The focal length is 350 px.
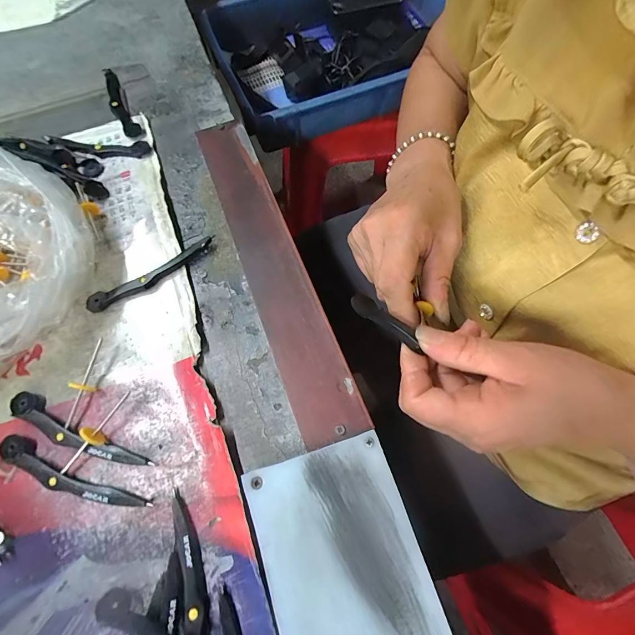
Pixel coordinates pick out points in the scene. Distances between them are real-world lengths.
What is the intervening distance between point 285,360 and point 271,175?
43.0 cm

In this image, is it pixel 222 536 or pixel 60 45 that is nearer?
pixel 222 536

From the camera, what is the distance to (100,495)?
234 millimetres

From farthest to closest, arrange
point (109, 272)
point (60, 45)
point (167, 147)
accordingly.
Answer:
point (60, 45) > point (167, 147) > point (109, 272)

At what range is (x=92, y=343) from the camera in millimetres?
281

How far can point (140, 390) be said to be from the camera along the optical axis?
10.44 inches

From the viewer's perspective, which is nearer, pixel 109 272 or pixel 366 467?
pixel 366 467

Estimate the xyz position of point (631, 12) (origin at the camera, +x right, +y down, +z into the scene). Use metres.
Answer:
(0.130, -0.126, 0.146)

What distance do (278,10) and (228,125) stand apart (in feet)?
1.402

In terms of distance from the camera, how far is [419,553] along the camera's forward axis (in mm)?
216

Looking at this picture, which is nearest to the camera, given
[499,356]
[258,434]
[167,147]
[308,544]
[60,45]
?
[499,356]

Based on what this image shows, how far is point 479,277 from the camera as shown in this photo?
10.37 inches

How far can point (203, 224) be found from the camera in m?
0.320

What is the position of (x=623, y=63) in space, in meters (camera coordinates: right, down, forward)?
(0.152, -0.127, 0.176)

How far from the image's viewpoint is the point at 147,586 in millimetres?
221

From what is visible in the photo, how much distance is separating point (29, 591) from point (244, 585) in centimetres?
13.5

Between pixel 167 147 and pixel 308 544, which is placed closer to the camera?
pixel 308 544

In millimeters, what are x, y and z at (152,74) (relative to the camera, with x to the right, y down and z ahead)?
(-181, -267, 388)

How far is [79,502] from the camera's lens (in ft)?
0.778

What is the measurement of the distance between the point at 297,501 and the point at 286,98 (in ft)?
2.002

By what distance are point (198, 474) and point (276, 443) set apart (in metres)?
0.056

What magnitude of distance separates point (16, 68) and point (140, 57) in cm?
14.6

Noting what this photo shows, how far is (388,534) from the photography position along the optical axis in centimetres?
22.2
